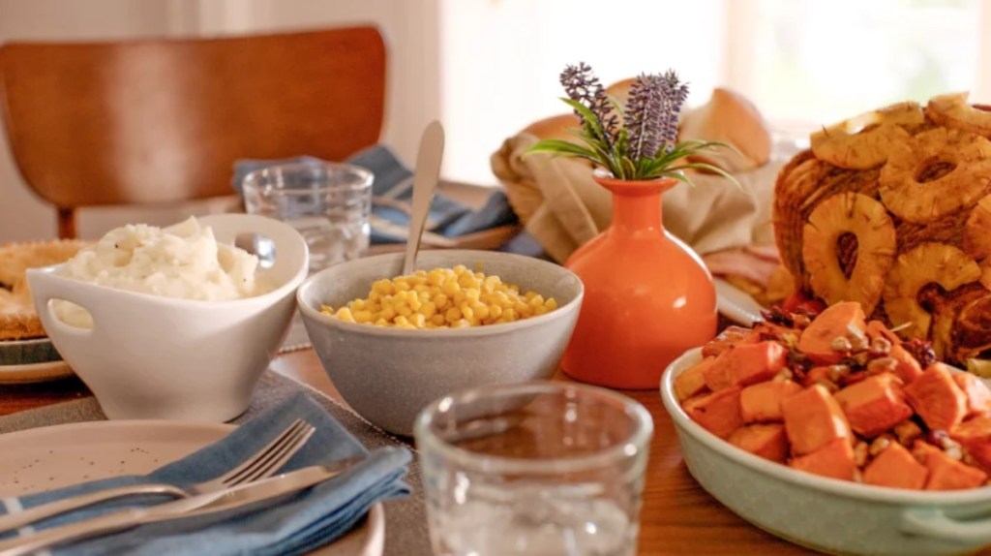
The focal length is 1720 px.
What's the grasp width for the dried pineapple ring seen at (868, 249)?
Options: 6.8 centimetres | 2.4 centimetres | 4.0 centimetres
6.8 centimetres
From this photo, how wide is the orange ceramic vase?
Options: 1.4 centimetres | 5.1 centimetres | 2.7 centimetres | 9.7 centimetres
9.7 centimetres
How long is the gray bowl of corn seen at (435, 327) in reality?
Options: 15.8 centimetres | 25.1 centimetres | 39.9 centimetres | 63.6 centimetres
15.8 centimetres
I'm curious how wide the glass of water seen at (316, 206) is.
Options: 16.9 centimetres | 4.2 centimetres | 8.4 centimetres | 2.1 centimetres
8.4 centimetres
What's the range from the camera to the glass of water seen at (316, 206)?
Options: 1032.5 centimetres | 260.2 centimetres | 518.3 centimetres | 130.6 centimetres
130.6 centimetres
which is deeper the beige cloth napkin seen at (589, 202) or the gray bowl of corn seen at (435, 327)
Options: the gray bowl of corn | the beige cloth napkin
the beige cloth napkin
